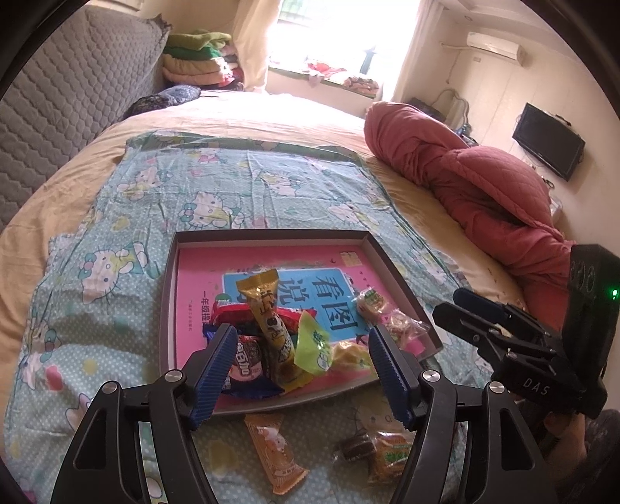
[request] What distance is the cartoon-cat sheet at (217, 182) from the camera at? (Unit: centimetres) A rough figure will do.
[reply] 43 centimetres from the camera.
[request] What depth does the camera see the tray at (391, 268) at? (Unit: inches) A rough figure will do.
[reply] The depth is 13 inches.
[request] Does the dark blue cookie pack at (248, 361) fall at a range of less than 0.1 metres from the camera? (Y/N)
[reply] N
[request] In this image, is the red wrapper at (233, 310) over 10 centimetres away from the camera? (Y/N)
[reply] Y
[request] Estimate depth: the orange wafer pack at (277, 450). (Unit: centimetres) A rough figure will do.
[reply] Estimated at 15 centimetres.
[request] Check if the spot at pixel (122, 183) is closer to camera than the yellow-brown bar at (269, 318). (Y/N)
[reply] N
